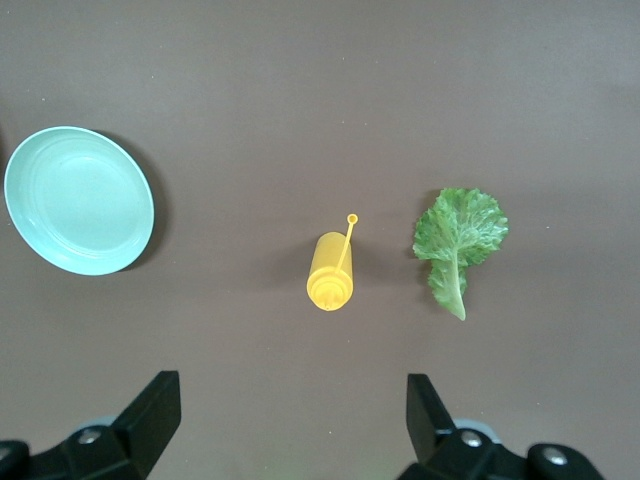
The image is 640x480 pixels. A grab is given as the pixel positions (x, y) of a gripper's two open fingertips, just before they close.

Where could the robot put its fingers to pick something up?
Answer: [[302, 291], [356, 265]]

